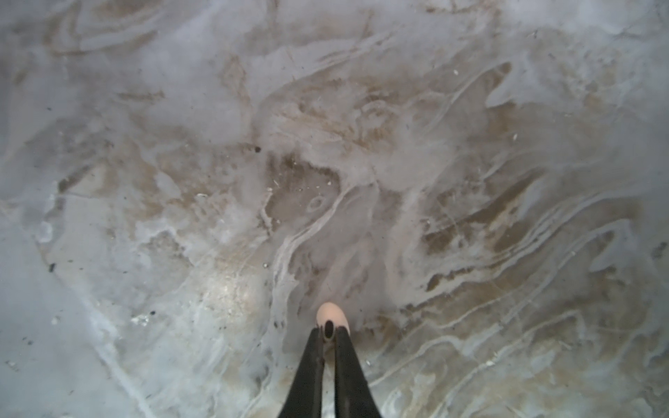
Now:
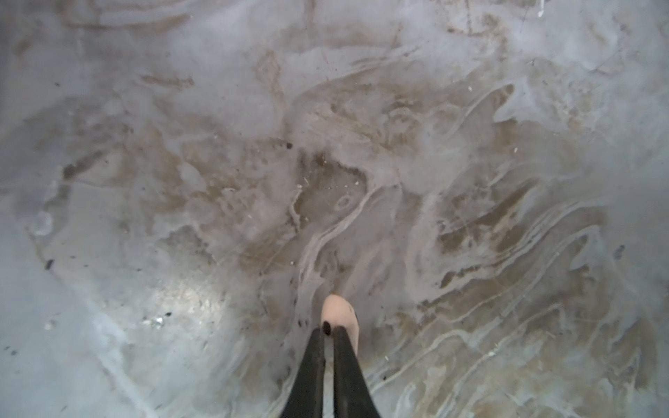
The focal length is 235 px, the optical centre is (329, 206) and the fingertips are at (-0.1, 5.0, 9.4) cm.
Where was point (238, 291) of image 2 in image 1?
[215, 292]
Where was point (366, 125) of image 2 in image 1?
[337, 122]
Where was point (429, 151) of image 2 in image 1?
[408, 145]
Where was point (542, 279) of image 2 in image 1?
[553, 283]
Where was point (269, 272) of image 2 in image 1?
[243, 274]
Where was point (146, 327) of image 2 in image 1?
[134, 324]
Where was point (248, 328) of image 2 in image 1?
[226, 328]
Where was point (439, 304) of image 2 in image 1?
[425, 308]
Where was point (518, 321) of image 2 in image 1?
[522, 329]
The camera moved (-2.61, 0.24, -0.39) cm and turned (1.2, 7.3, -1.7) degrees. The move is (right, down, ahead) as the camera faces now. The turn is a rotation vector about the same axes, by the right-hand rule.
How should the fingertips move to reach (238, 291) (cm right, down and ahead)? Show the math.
Same point in image 1: (215, 292)
Lens distortion: small
With the camera's turn undone = (215, 292) rotated by (-1.2, -7.3, 1.7) degrees = (171, 300)
Shift in x = 171 - 238 = -67 px
Pixels from centre = 171 - 329 = -158 px
Depth = (focal length * move right - pixels from centre * move ahead) / shift = (235 * (-2.61) - (-158) * (-0.39)) / (-67) = (-613.35 - 61.62) / (-67) = -674.97 / (-67) = 10.1 cm
Right of the camera ≈ -3.9 cm
Down from the camera ≈ 3.4 cm
Offset = (right, down, depth) - fingertips = (-3.9, 3.4, 10.1) - (-0.1, 5.0, 9.4) = (-3.8, -1.6, 0.7) cm
If I closed now, would that point be between the fingertips? maybe
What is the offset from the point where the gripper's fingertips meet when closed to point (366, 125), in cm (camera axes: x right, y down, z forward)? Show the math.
Same point in image 1: (337, 122)
Lens distortion: small
With the camera's turn undone = (337, 122) rotated by (-1.2, -7.3, 1.7) degrees = (309, 127)
Shift in x = 309 - 366 = -57 px
Pixels from centre = 309 - 329 = -20 px
Depth = (focal length * move right - pixels from centre * move ahead) / shift = (235 * (-2.61) - (-20) * (-0.39)) / (-57) = (-613.35 - 7.8) / (-57) = -621.15 / (-57) = 10.9 cm
Right of the camera ≈ 1.7 cm
Down from the camera ≈ -3.5 cm
Offset = (right, down, depth) - fingertips = (1.7, -3.5, 10.9) - (-0.1, 5.0, 9.4) = (1.8, -8.5, 1.5) cm
If I closed now, would that point be between the fingertips? no
